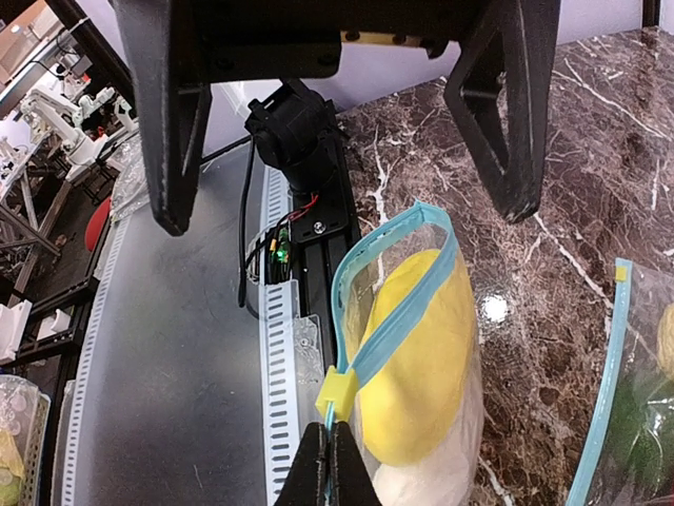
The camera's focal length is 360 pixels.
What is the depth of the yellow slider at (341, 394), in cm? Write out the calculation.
Physical size ≈ 1.0 cm
Edges: (320, 389), (354, 398)
Apparent size = sqrt((354 - 320)^2 + (398 - 389)^2) = 35 px
Depth = focal length * physical size / apparent size = 360 * 1.0 / 35 = 10.3 cm
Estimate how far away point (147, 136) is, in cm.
7.4
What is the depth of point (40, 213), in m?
2.821
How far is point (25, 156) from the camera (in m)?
2.371
